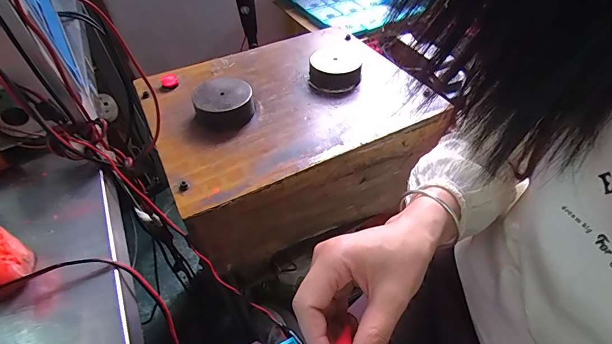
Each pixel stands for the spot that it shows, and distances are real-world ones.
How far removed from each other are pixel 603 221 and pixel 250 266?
47.5 centimetres

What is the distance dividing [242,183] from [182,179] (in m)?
0.083

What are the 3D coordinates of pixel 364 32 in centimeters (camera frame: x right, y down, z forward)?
(20.7, -49.4, 122.6)

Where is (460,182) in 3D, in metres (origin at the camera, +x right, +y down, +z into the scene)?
(0.147, 0.010, 0.330)

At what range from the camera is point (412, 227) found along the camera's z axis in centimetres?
27.0

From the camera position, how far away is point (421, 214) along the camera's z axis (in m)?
0.287

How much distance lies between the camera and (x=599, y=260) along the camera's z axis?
22.1cm

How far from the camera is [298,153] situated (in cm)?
50.3

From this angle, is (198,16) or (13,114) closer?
(13,114)

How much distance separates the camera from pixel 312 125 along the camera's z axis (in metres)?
0.539

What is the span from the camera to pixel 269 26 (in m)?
1.373

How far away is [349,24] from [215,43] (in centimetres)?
51.9

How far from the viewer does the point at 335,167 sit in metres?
0.512

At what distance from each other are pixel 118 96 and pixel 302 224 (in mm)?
931

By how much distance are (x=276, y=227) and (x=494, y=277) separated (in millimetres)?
308

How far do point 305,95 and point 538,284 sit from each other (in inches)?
17.27

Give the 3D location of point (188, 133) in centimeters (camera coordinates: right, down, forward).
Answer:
(-18.2, -5.9, 53.7)

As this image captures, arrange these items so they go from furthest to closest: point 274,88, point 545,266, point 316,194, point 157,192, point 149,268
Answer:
point 157,192 > point 149,268 > point 274,88 > point 316,194 > point 545,266

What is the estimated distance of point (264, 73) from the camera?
2.148ft

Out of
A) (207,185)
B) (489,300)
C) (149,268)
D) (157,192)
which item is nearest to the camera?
(489,300)

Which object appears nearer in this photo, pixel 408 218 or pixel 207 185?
pixel 408 218

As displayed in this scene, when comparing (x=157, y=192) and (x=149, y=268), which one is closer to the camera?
(x=149, y=268)

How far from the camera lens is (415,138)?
561mm
